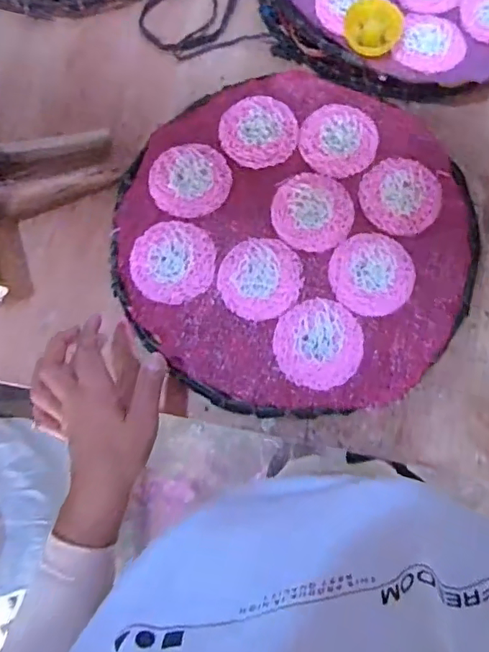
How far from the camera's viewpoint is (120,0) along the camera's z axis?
0.593 metres

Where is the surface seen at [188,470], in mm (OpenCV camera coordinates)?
(-131, 346, 1421)

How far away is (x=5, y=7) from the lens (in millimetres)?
610

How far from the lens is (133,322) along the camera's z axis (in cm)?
51.5

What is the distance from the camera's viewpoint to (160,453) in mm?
1421

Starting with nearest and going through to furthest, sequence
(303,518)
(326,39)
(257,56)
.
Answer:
(303,518)
(326,39)
(257,56)

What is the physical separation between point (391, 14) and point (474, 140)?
15.8cm

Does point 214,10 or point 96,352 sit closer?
point 96,352

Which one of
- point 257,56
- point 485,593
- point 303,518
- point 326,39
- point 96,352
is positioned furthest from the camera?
point 257,56

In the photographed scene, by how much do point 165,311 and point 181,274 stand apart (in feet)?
0.126

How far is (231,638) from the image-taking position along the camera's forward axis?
0.989 feet

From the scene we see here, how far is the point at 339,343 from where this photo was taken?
0.489 metres

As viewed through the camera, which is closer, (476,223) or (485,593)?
(485,593)

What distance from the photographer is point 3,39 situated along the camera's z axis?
1.992 ft

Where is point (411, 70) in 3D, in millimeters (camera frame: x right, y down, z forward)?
(169, -259, 486)

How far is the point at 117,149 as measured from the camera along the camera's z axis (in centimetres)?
55.4

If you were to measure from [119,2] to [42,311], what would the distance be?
0.372 meters

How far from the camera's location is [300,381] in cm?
48.5

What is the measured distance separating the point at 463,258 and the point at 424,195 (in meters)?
0.075

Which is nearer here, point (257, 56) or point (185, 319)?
point (185, 319)

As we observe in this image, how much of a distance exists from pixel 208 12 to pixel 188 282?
33.8 centimetres

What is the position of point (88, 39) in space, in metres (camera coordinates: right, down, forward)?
(-0.183, -0.337, 0.593)

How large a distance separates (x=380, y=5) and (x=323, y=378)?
0.382 metres
